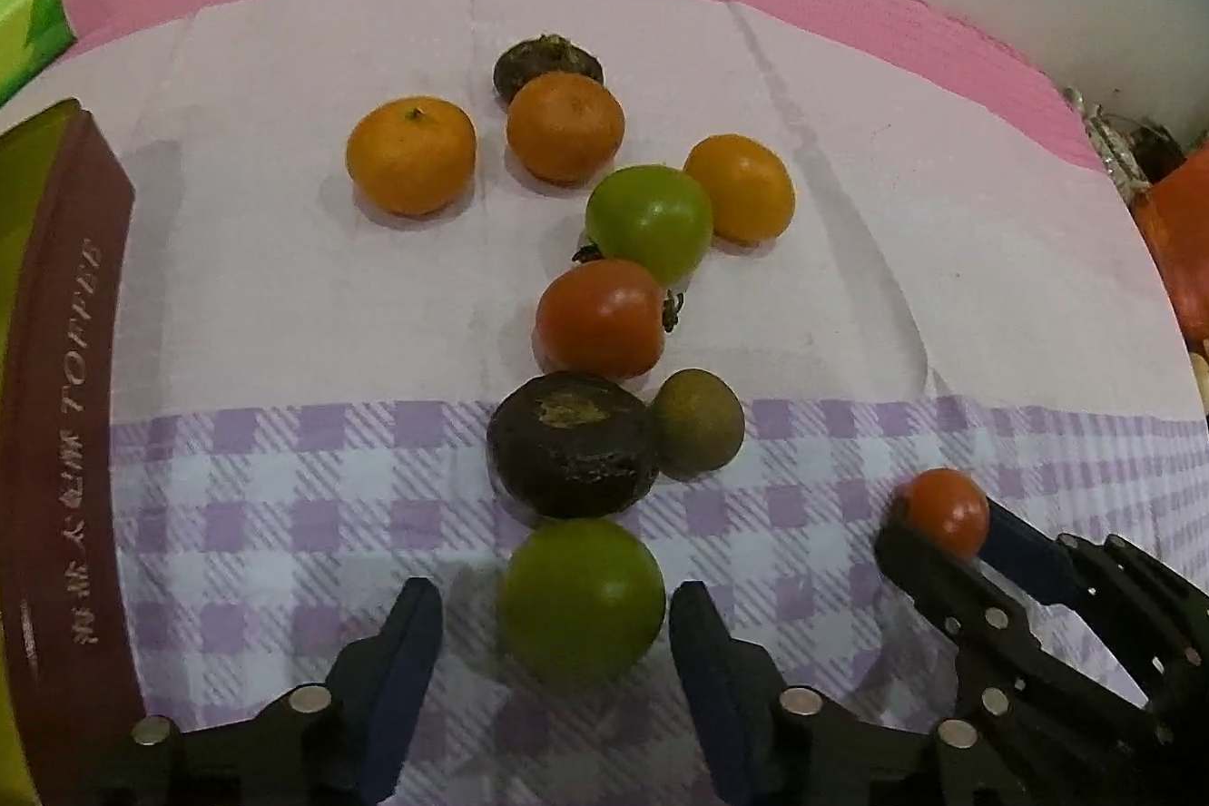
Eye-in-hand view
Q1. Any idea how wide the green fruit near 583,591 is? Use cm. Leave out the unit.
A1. 3.4

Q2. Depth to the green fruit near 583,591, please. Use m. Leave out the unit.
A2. 0.105

